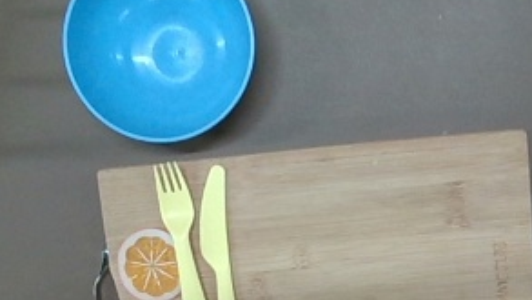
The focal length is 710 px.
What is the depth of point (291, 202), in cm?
53.6
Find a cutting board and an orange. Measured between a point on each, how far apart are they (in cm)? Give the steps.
Cutting board: at (384, 259), depth ≈ 54.0 cm
Orange: at (146, 262), depth ≈ 54.2 cm
Offset across the image ≈ 18.3 cm
Depth offset = 54.2 - 54.0 = 0.2 cm
Total distance = √(offset across the image² + depth offset²) = √(18.3² + 0.2²) = 18.3 cm
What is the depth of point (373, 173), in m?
0.532
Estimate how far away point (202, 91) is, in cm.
52.0
